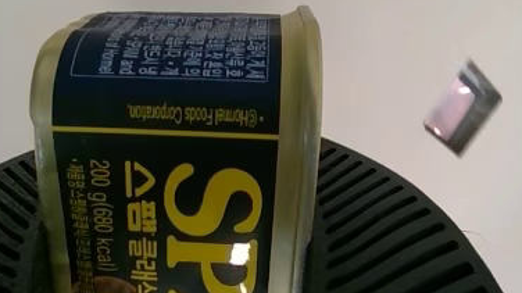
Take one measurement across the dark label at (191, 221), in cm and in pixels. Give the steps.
Real span ≈ 3.6 cm
Opposite edges: (66, 215), (271, 225)
Apparent span = √((271 − 66)² + (225 − 215)²) = 205 px
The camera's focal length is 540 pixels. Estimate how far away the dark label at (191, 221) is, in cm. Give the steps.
Depth = focal length × real span ÷ apparent span = 540 × 3.6 ÷ 205 = 9.5 cm
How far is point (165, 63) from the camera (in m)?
0.09
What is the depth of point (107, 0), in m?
0.21
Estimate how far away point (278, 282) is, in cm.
9.9
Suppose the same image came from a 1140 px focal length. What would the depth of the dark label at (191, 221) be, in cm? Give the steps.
Depth = focal length × real span ÷ apparent span = 1140 × 3.6 ÷ 205 = 20.0 cm
